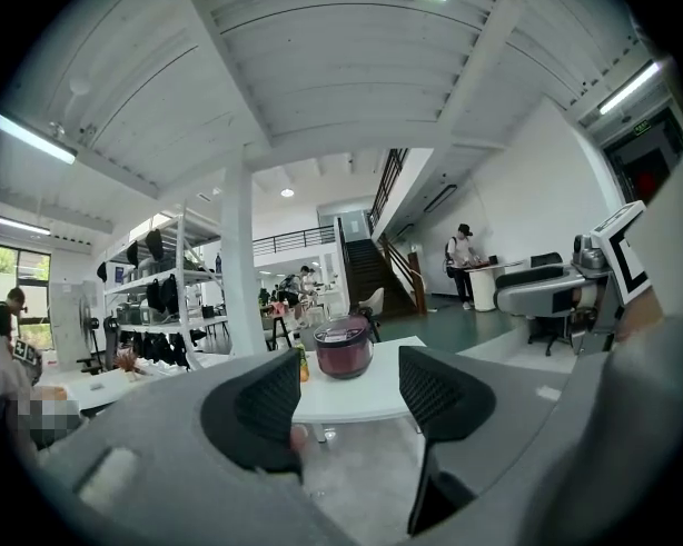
Q: Work out how far the surface at (503, 264) is from the surface at (451, 300). (in meters) Reply in plain English.
A: Roughly 1.80 m in a straight line.
Q: How far is the surface at (503, 264) from where the picture was taken, in meters? Reply in plain English.
A: 2.06 m.
Q: Estimate, in the real 3D scene, the distance from the surface at (441, 149) to the surface at (393, 314). (in meters) Reply in plain English.
A: That's roughly 3.17 m.
